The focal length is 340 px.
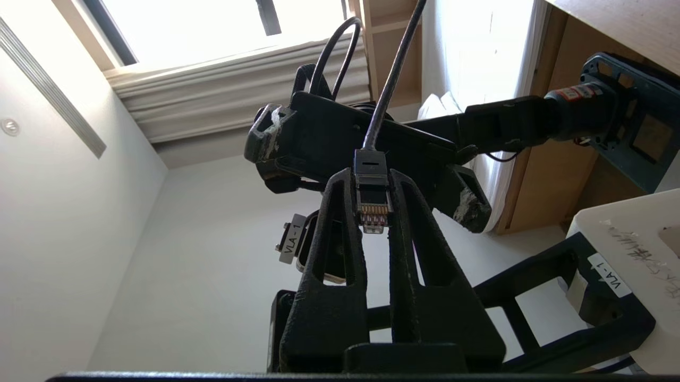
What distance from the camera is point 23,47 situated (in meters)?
1.722

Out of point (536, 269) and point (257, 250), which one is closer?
point (536, 269)

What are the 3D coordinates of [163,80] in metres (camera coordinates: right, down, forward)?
(-1.283, -0.812, 2.457)

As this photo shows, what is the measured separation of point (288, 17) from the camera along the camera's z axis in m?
2.455

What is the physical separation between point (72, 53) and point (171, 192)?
1.086 metres

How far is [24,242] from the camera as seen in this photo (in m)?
1.656

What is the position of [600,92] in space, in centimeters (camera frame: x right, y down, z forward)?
(39.0, -15.4, 51.7)

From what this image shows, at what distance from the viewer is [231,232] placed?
2.256m

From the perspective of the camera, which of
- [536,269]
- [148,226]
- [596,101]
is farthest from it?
[148,226]

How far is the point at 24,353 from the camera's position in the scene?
1560mm

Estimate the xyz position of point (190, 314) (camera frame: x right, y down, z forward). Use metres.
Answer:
(-0.834, 0.664, 1.887)

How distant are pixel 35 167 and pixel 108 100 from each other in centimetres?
79.3

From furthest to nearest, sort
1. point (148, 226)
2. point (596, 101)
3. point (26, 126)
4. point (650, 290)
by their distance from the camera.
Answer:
point (148, 226)
point (26, 126)
point (596, 101)
point (650, 290)

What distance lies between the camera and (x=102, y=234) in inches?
82.43

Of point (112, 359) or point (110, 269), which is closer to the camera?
point (112, 359)

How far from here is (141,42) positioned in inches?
98.41

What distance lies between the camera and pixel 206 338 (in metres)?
1.768

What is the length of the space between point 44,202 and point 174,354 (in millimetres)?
1046

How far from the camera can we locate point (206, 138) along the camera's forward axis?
279.0cm

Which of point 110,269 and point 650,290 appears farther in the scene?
point 110,269

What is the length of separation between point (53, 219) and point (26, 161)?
12.72 inches

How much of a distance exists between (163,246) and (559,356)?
2.451 m

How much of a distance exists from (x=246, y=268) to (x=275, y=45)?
5.036ft
